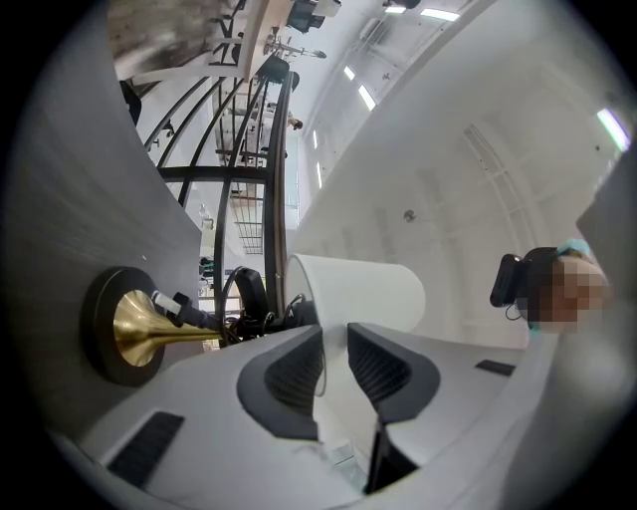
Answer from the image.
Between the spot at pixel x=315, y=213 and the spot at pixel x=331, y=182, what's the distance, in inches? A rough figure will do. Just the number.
43
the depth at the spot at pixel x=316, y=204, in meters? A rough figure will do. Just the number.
3.28
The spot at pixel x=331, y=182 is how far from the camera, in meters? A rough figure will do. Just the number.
2.64
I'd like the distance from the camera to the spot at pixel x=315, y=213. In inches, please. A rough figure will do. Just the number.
142
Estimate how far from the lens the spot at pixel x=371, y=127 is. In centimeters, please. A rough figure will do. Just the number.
160
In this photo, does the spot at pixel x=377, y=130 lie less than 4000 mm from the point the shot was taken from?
yes
